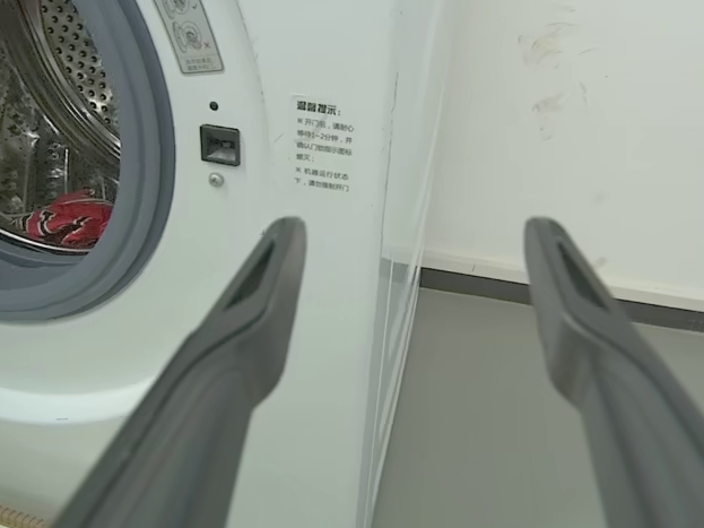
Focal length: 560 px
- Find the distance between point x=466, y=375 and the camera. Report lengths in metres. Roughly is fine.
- roughly 0.87 m
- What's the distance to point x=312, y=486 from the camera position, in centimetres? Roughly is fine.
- roughly 44 cm
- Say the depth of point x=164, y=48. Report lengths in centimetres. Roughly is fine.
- roughly 30 cm
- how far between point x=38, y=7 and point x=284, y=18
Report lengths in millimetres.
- roughly 604 mm
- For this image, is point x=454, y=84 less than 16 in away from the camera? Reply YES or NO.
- NO
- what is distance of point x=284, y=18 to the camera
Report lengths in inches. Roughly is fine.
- roughly 10 in
